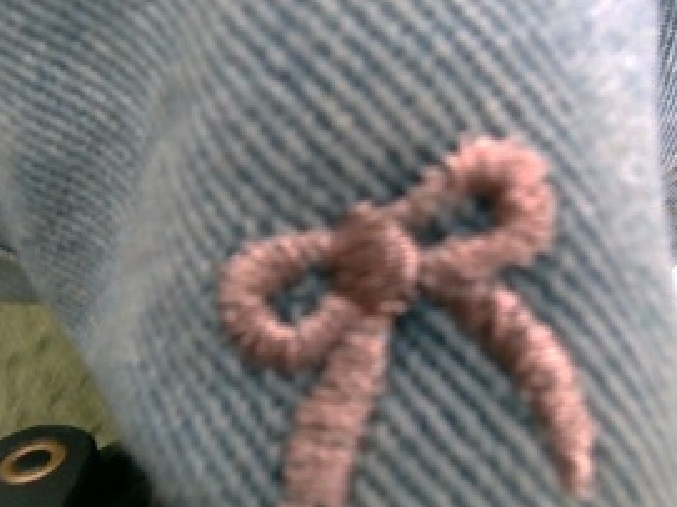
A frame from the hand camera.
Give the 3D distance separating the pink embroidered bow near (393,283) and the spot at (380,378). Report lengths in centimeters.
Roughly 0.9 centimetres
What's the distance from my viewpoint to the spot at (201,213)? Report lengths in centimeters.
Roughly 5.3 centimetres
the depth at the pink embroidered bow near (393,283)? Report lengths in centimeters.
Roughly 4.8 centimetres
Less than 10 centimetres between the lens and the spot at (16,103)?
Yes
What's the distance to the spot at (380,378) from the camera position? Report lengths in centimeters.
Roughly 4.8 centimetres
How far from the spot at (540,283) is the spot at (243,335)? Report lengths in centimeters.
Roughly 2.8 centimetres
